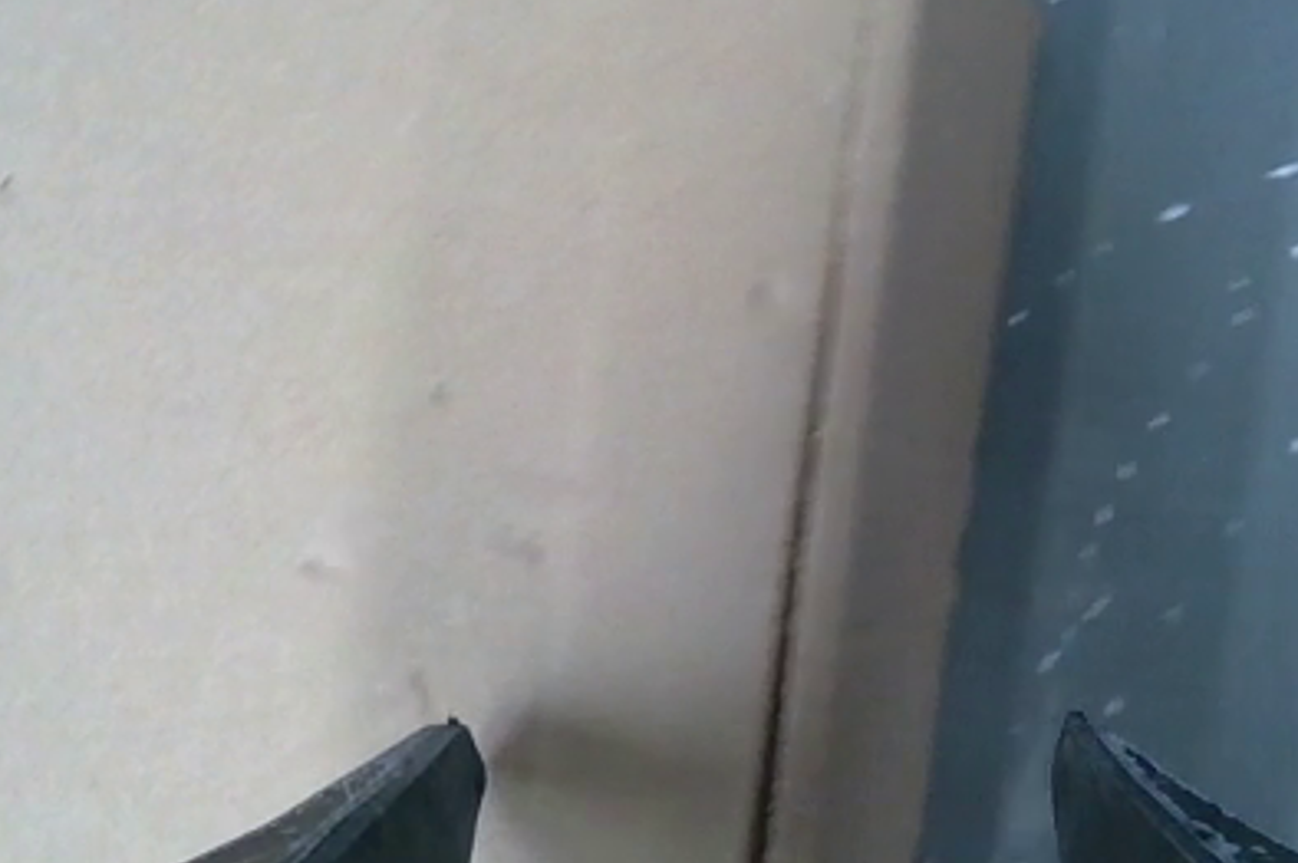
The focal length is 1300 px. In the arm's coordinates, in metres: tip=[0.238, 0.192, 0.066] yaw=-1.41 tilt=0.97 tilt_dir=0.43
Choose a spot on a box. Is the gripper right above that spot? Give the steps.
Box: at (377, 251)
Going straight down, the gripper lands at: (764, 752)
Offset right in the image ≈ -0.049 m
Offset up in the image ≈ 0.061 m
Image right, in the arm's axes = (cos(yaw), sin(yaw)) = (cos(-1.41), sin(-1.41)) = (0.160, -0.987)
Image up, in the arm's axes = (-sin(yaw), cos(yaw)) = (0.987, 0.160)
Move = offset right · image right + offset up · image up = -0.049 · (0.160, -0.987) + 0.061 · (0.987, 0.160) = (0.052, 0.058) m
Target = tip + move = (0.238, 0.192) + (0.052, 0.058) = (0.290, 0.250) m
Distance to move = √(0.052² + 0.058²) = 0.078 m
Lined up (within 0.02 m)? 0.078 ≥ 0.02, so no
